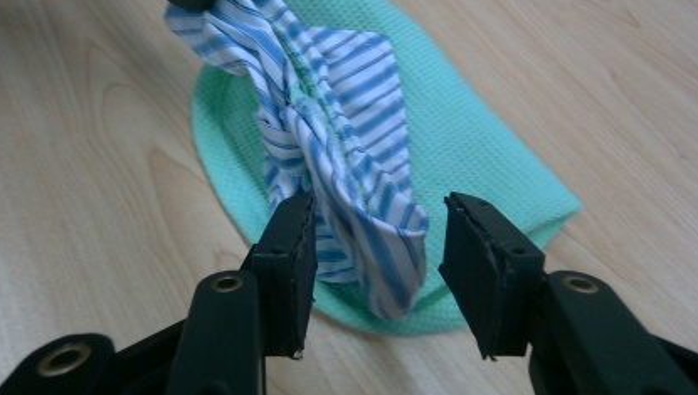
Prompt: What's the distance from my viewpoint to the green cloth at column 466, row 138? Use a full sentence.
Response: The green cloth at column 466, row 138 appears at a camera distance of 15.4 centimeters.

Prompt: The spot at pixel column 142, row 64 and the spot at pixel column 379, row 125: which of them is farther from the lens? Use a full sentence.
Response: Given the spot at pixel column 142, row 64 and the spot at pixel column 379, row 125, the farther one from the lens is the spot at pixel column 142, row 64.

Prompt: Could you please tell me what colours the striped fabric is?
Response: Blue and white

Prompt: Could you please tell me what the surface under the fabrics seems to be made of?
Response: Wood or a wood-effect material

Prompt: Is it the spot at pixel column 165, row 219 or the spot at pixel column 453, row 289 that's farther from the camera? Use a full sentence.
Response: Of the spot at pixel column 165, row 219 and the spot at pixel column 453, row 289, the more remote from the camera is the spot at pixel column 165, row 219.

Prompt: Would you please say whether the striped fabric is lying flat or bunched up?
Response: The striped fabric is bunched up and creased.

